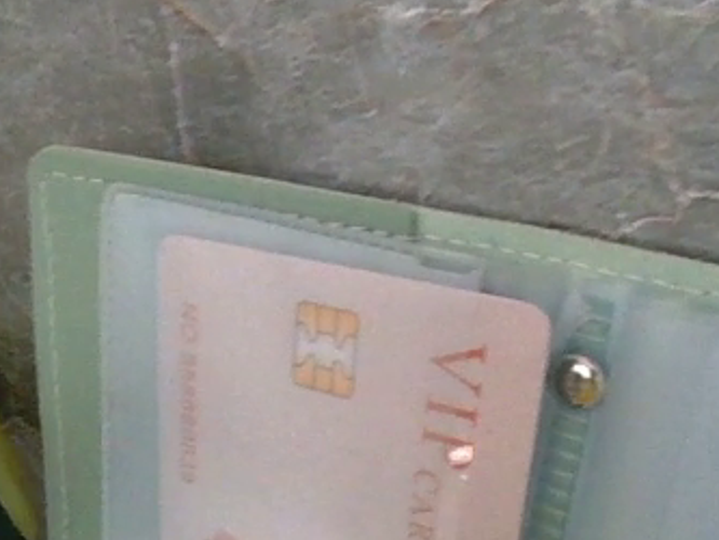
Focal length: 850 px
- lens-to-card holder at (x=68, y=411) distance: 13.8 centimeters
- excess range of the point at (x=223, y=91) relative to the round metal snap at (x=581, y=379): 2.2 centimeters
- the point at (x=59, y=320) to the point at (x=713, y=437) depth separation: 4.4 centimeters
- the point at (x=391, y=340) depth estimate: 10.7 centimeters
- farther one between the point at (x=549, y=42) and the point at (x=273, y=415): the point at (x=273, y=415)
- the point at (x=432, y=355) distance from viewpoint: 10.5 centimeters
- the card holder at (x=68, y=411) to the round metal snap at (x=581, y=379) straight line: 8.5 centimeters
